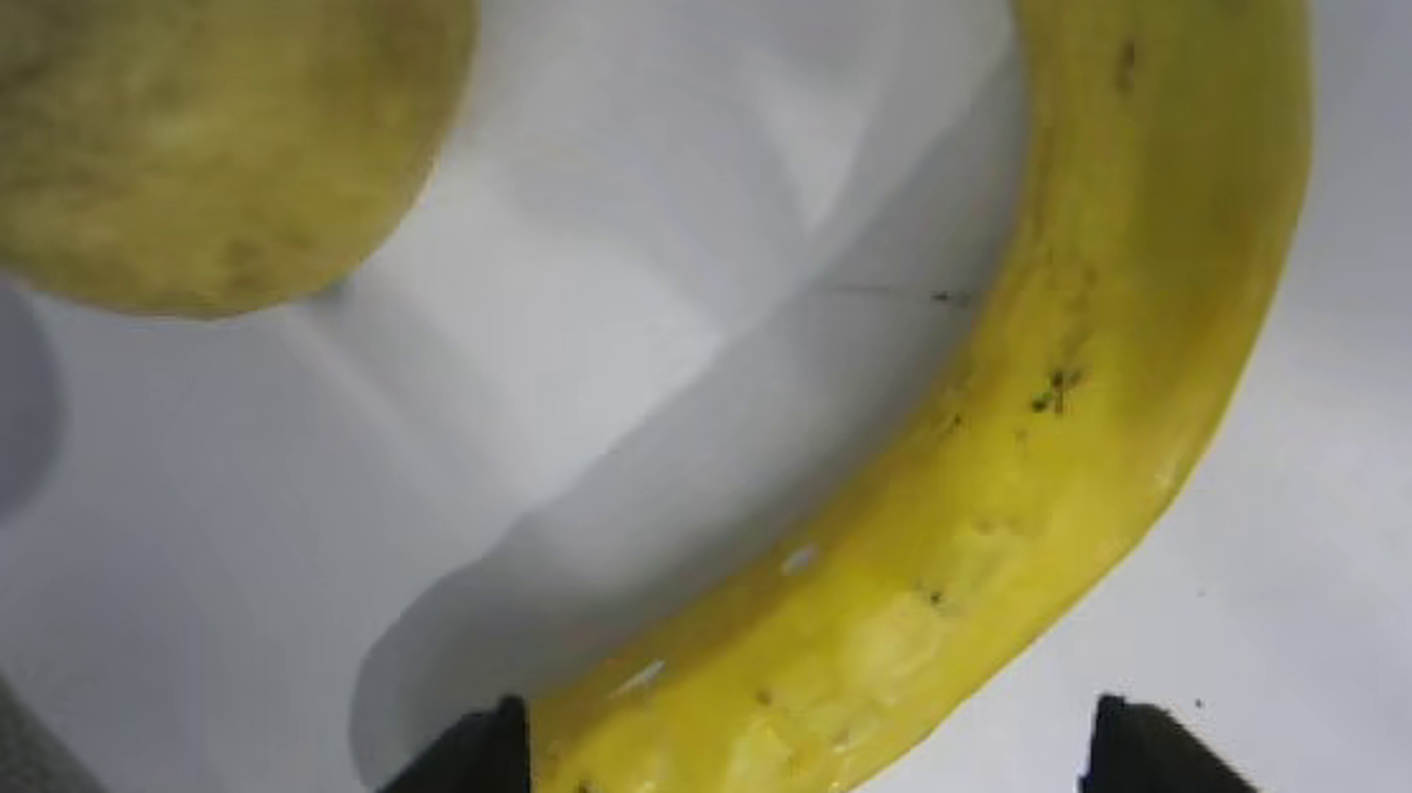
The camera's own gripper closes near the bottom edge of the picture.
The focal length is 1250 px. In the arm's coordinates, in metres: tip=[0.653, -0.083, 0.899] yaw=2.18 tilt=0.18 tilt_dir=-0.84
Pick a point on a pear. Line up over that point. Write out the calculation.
Pear: at (225, 118)
Going straight down, the gripper lands at: (859, 573)
Error right in the image ≈ -0.066 m
Error up in the image ≈ 0.057 m
Image right, in the arm's axes = (cos(yaw), sin(yaw)) = (cos(2.18), sin(2.18)) = (-0.572, 0.820)
Image up, in the arm's axes = (-sin(yaw), cos(yaw)) = (-0.820, -0.572)
Move = error right × image right + error up × image up = -0.066 × (-0.572, 0.820) + 0.057 × (-0.820, -0.572) = (-0.009, -0.087) m
Target = tip + move = (0.653, -0.083) + (-0.009, -0.087) = (0.644, -0.170) m
Distance to move = √((-0.009)² + (-0.087)²) = 0.087 m
Lined up already (within 0.02 m)? 0.087 ≥ 0.02, so no
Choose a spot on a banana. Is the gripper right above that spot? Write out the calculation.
Banana: at (1013, 475)
Going straight down, the gripper lands at: (859, 573)
Error right in the image ≈ 0.018 m
Error up in the image ≈ 0.015 m
Image right, in the arm's axes = (cos(yaw), sin(yaw)) = (cos(2.18), sin(2.18)) = (-0.572, 0.820)
Image up, in the arm's axes = (-sin(yaw), cos(yaw)) = (-0.820, -0.572)
Move = error right × image right + error up × image up = 0.018 × (-0.572, 0.820) + 0.015 × (-0.820, -0.572) = (-0.023, 0.006) m
Target = tip + move = (0.653, -0.083) + (-0.023, 0.006) = (0.630, -0.077) m
Distance to move = √((-0.023)² + 0.006²) = 0.024 m
Lined up (within 0.02 m)? 0.024 ≥ 0.02, so no
